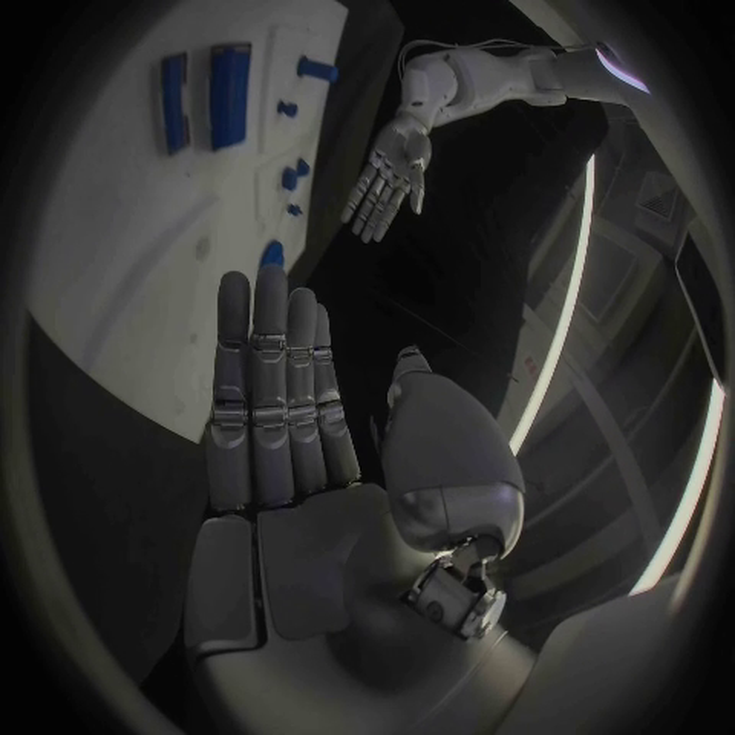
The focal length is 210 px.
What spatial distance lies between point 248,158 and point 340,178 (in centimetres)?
36.0

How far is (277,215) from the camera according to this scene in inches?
8.60

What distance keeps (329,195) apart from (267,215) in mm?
263

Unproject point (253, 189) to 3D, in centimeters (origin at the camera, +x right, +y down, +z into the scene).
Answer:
(-10.2, -13.4, 15.1)

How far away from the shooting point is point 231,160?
0.108 m

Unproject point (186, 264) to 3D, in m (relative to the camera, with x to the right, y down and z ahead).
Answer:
(-0.126, -0.059, 0.109)

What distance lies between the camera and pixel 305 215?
1.003ft

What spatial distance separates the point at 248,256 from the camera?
193mm

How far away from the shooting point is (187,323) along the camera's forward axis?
13.1 centimetres

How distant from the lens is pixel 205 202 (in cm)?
10.5

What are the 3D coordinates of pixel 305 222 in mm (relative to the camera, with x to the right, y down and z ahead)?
(-99, -203, 323)

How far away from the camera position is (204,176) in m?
0.092

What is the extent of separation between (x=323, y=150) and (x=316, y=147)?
0.124ft

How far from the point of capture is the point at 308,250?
16.22 inches

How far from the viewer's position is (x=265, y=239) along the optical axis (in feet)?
0.705
